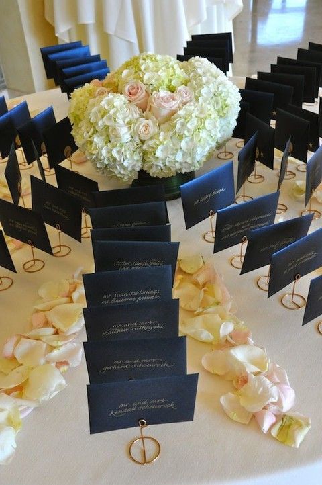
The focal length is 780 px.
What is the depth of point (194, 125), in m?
1.057
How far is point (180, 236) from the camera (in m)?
1.109
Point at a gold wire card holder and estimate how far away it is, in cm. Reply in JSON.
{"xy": [143, 449], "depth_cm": 78.0}
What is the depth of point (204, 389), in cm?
84.2
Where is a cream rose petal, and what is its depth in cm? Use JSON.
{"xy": [43, 383], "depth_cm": 83.4}
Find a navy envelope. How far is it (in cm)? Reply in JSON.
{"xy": [141, 402], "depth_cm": 76.9}
